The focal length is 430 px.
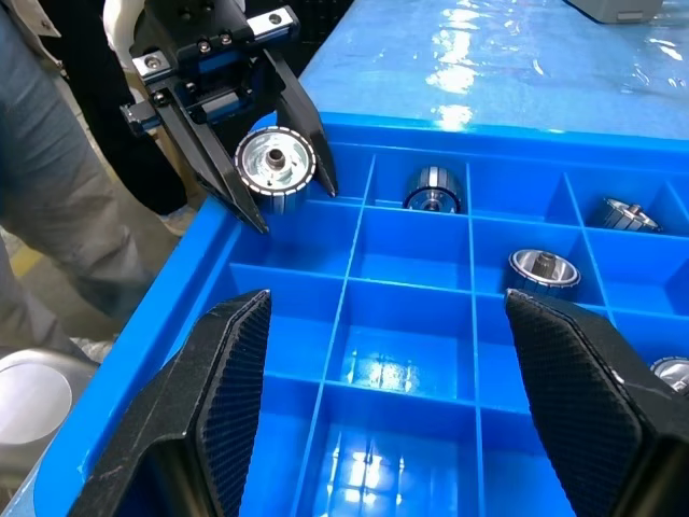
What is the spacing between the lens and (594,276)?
0.183 m

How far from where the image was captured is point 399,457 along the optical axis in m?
0.164

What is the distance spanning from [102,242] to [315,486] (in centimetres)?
81.5

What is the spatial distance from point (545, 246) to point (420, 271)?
0.205 ft

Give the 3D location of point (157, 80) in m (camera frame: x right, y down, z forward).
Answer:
(-0.080, -0.081, 0.187)

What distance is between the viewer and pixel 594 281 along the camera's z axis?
0.597 ft

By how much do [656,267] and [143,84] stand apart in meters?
0.257

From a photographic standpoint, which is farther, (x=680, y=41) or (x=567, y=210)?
(x=680, y=41)

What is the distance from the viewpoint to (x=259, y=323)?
0.309 feet

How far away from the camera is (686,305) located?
0.196 metres

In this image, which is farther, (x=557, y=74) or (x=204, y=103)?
(x=557, y=74)

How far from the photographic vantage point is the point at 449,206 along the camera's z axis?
0.764 feet

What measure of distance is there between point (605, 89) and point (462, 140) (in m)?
0.293

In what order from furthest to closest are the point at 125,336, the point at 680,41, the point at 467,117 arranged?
the point at 680,41, the point at 467,117, the point at 125,336

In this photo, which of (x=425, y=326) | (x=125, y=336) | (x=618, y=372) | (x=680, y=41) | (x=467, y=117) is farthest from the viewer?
(x=680, y=41)

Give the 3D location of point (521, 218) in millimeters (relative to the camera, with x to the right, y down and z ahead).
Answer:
(108, -25, 249)

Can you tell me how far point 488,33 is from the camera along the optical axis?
535 mm

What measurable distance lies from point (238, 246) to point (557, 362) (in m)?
0.148

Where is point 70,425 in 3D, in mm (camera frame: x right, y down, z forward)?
(-77, 48, 121)

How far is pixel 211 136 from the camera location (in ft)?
0.611

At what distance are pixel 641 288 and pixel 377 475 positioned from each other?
0.164m

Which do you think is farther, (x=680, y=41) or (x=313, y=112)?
(x=680, y=41)

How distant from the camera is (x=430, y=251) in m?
0.224
